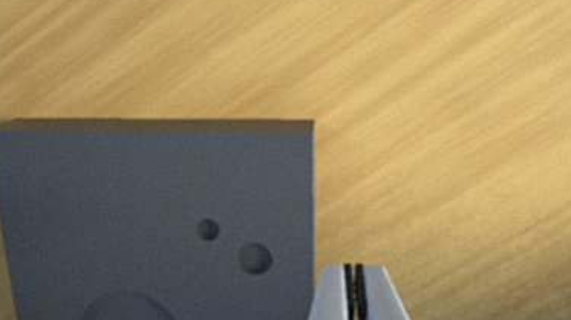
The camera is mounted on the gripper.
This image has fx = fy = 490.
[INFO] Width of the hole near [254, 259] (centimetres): 1.6
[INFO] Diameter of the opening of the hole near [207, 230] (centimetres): 1.0
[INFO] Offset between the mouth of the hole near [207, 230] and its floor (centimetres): 0.4
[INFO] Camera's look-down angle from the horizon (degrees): 71
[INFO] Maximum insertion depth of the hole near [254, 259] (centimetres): 0.4
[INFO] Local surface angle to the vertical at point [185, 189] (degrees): 90
